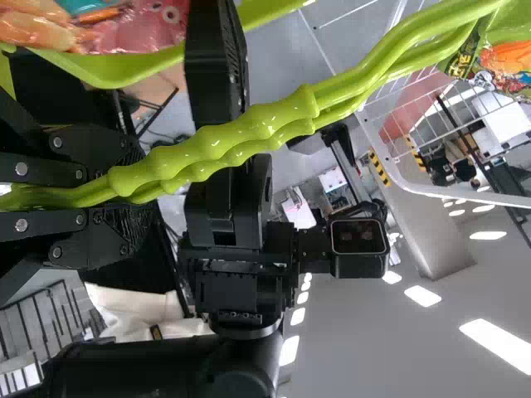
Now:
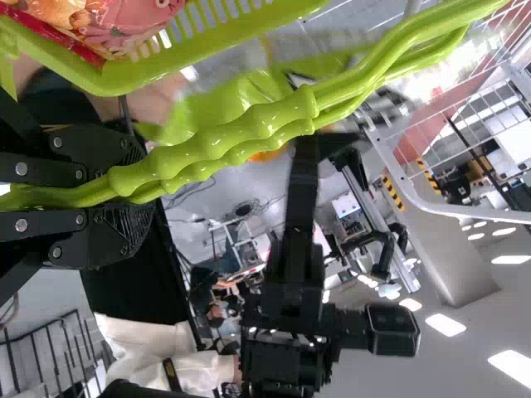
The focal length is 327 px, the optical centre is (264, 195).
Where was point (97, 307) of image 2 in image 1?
[87, 277]
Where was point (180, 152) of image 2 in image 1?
moved
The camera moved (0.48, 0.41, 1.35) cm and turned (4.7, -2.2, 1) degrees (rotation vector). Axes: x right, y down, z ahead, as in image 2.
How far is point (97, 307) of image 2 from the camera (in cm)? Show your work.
Same point in image 1: (87, 277)
Lens distortion: small
With the camera's turn undone = (87, 277) rotated by (-4.7, 2.2, -1) degrees = (101, 307)
Disparity in x = 101 - 97 = 4 px, too small to triangulate
Estimated depth ~ 109.5 cm
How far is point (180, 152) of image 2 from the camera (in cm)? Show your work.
Same point in image 1: it moved, so can't triangulate
Estimated depth ~ 13.6 cm
